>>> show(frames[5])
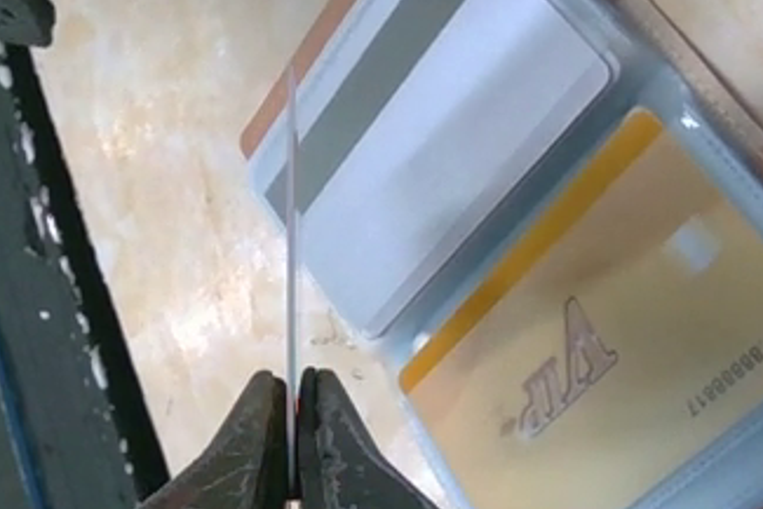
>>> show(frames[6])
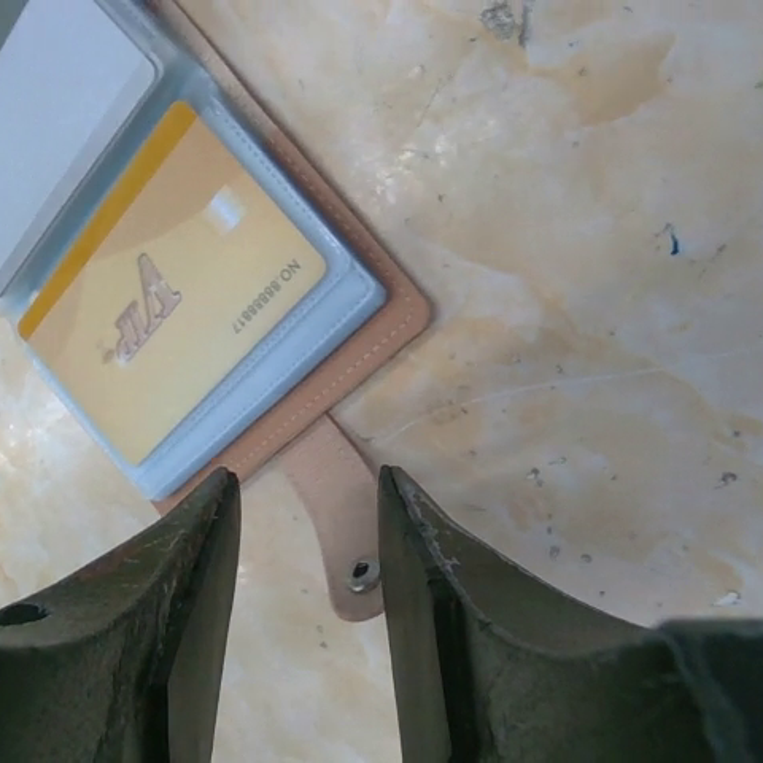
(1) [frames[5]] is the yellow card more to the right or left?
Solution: right
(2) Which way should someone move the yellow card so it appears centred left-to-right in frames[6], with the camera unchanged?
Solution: right
